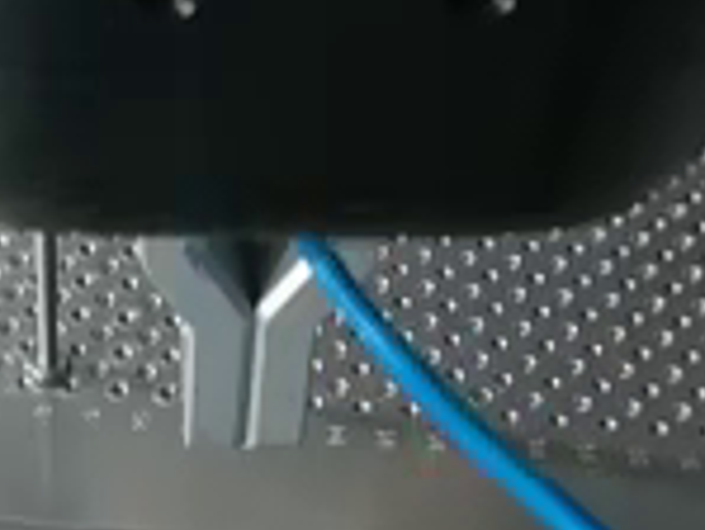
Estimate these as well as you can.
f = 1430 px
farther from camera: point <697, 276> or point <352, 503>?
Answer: Point <697, 276>
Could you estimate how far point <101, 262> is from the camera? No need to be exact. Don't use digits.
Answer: Sixty-four centimetres
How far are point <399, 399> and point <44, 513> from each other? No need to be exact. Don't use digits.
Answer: Sixteen centimetres
